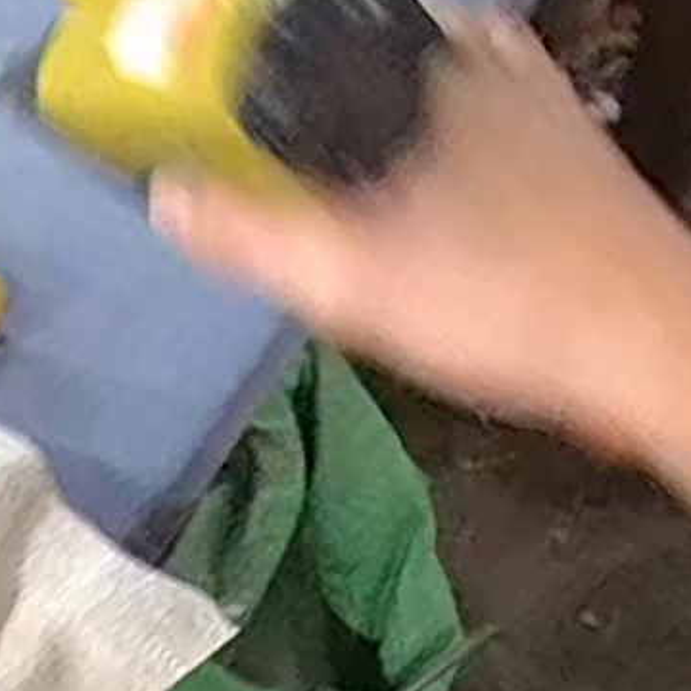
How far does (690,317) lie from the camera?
301 mm

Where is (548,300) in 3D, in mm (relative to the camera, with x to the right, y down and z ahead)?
(44, -9, 300)

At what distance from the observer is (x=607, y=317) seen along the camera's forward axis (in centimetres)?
29.7

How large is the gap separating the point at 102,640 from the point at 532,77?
18.7cm

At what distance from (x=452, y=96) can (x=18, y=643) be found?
19.0cm

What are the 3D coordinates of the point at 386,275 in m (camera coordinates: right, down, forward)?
(0.009, -0.015, 0.307)

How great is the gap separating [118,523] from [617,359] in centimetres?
19.5

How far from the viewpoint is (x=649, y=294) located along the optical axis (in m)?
0.30

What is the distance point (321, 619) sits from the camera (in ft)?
2.27

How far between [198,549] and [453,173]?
11.38 inches

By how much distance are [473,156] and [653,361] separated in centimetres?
6.0

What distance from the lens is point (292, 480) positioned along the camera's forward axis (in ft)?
1.89

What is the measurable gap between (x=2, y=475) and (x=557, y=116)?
0.592ft

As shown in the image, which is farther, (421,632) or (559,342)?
(421,632)

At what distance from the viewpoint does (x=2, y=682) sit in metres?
0.35

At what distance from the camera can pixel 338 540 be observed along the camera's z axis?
0.70 meters

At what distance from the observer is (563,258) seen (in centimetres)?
29.6

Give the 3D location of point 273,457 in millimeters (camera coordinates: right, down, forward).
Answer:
(-31, 48, 565)

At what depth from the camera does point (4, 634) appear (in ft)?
1.18
